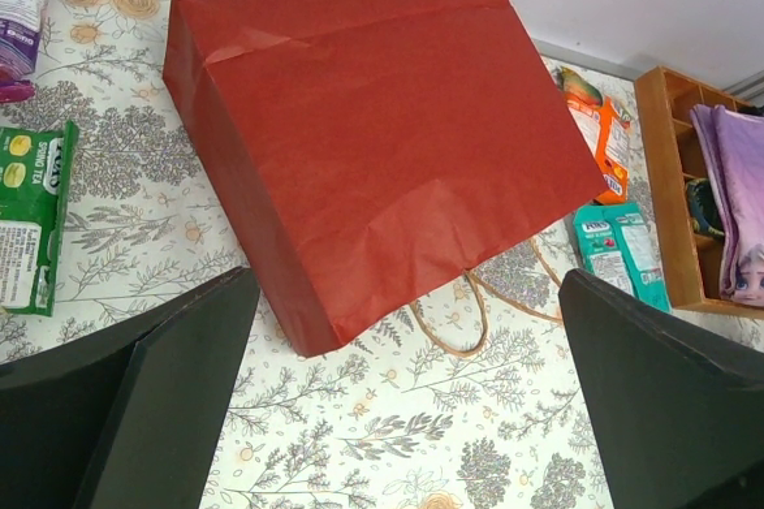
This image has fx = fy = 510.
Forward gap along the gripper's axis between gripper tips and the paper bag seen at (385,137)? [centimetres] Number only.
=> 20.3
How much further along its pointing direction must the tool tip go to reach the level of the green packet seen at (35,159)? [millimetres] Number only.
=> 176
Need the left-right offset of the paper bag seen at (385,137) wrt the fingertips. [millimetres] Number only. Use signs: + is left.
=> +21
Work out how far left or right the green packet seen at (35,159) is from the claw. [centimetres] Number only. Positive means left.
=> +26.8
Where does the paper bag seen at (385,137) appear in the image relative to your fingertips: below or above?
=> above
